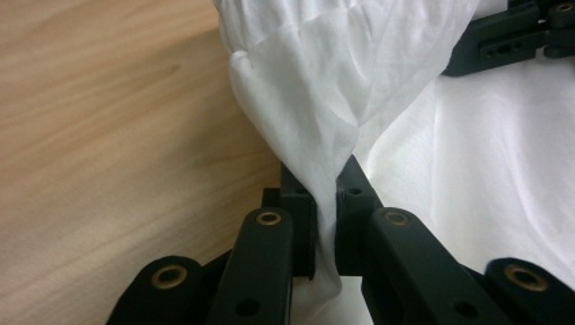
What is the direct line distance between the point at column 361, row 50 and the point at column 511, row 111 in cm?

13 cm.

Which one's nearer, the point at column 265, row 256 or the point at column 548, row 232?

The point at column 265, row 256.

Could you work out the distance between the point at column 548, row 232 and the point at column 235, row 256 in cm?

14 cm.

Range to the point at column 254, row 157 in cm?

15 cm.

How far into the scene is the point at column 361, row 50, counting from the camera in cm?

9 cm.

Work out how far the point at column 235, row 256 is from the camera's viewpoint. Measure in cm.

6 cm.

